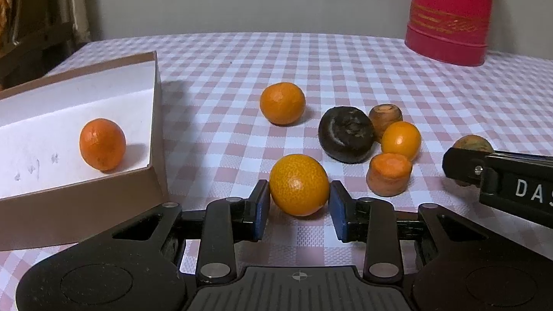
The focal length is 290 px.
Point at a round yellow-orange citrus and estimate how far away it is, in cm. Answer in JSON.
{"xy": [298, 181], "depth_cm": 14.0}
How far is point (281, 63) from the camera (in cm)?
38.1
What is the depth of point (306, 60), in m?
0.39
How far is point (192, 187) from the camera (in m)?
0.18
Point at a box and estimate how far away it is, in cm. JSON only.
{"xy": [72, 202], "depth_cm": 11.3}
